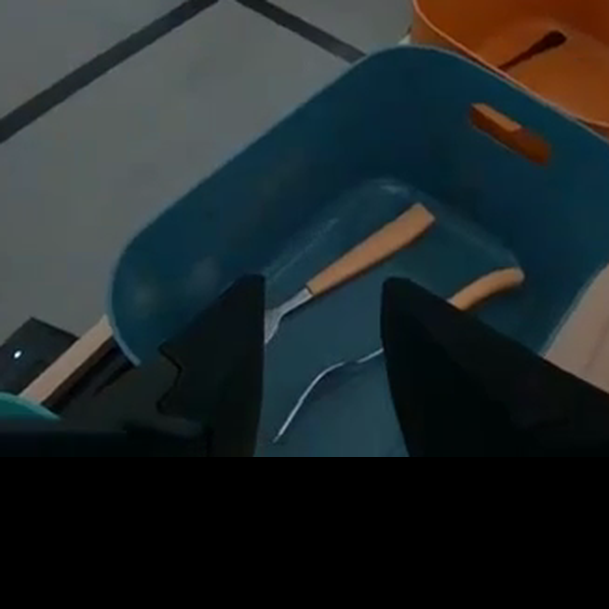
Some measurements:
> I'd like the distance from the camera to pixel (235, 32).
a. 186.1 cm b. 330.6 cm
a. 186.1 cm
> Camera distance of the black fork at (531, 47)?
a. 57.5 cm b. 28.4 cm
a. 57.5 cm
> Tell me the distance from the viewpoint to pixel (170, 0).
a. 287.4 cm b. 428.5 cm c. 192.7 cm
c. 192.7 cm
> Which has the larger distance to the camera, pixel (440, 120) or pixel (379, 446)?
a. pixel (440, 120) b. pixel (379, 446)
a. pixel (440, 120)
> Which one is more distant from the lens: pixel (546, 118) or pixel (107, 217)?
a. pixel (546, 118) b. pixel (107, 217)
b. pixel (107, 217)
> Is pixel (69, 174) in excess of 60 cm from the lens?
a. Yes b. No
a. Yes
